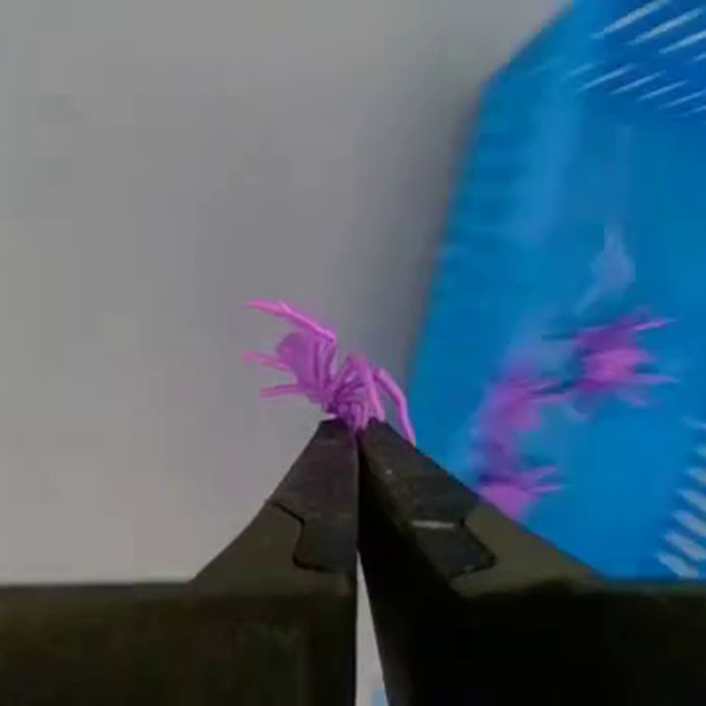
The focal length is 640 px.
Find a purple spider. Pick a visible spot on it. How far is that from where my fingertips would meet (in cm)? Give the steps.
Where the fingertips would meet: at (354, 459), depth ~ 10.9 cm
Purple spider: at (610, 353), depth ~ 17.4 cm
Forward = object depth - fingertip depth = 17.4 - 10.9 = 6.5 cm
Right of the fingertips ~ 7.6 cm
Down from the fingertips ~ -1.8 cm
Straight-line distance = sqrt(forward**2 + right**2 + down**2) = sqrt(6.5**2 + 7.6**2 + (-1.8)**2) = 10.2 cm
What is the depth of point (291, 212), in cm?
15.4
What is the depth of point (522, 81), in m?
0.122
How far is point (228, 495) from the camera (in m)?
0.173
